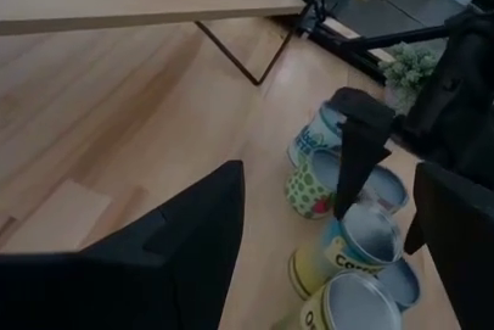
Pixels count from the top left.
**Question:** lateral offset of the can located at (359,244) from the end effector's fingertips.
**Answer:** Looks like 40 millimeters right.

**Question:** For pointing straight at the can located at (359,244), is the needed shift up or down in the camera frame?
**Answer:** I'd say down.

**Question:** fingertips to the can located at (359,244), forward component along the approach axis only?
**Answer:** About 182 millimeters, forward only.

